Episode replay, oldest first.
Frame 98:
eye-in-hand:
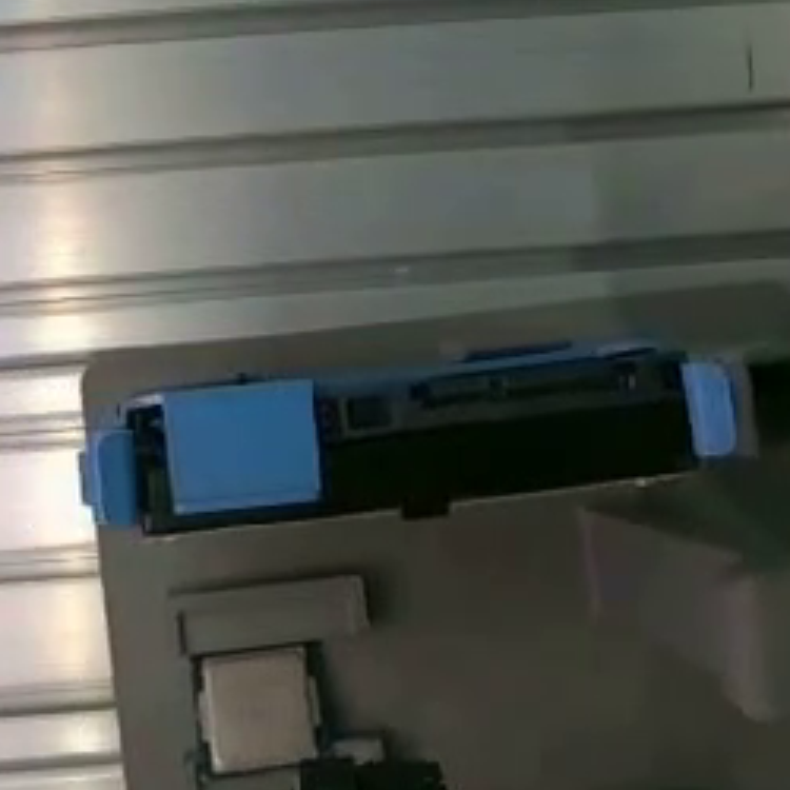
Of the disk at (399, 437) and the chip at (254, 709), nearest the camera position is the disk.
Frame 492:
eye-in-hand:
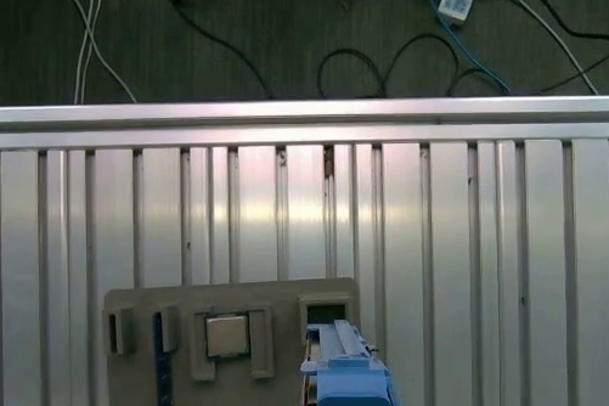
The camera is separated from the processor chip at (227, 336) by 15.0in.
